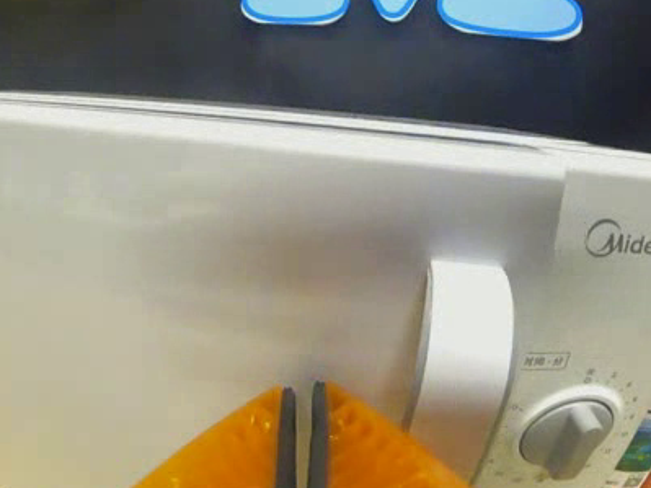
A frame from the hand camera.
Is the point at [599, 165] in front of the point at [44, 51], as seen from the camera? Yes or no? yes
Say the depth of the point at [318, 232]. roughly 13.5 cm
What depth does the camera see the point at [320, 377] at? roughly 14.9 cm
